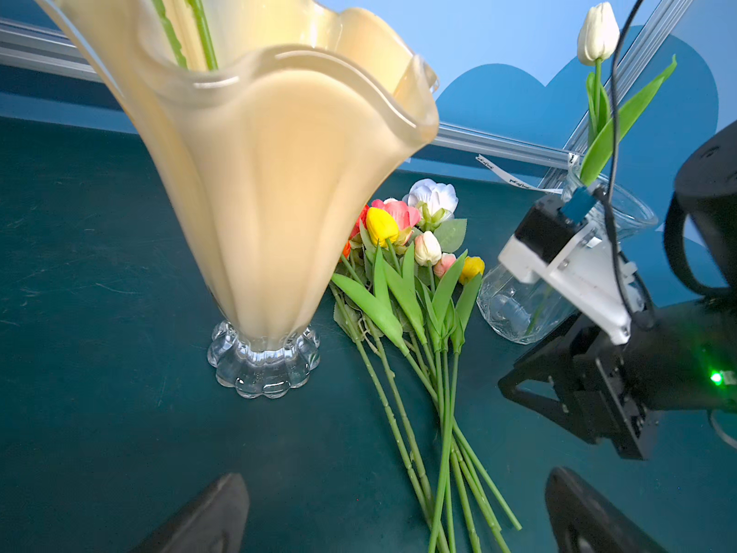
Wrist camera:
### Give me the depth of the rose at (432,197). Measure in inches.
14.6

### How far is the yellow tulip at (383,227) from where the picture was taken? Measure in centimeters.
33.5

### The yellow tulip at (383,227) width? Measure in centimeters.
3.7

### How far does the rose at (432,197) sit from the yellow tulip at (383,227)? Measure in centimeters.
7.9

